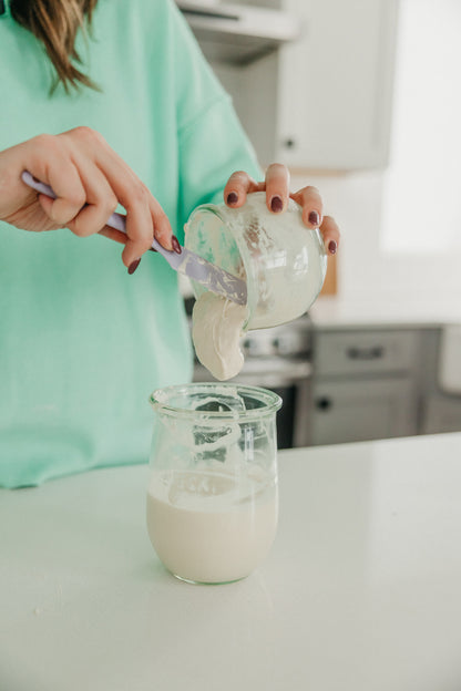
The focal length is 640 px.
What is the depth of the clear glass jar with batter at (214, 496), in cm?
51.9
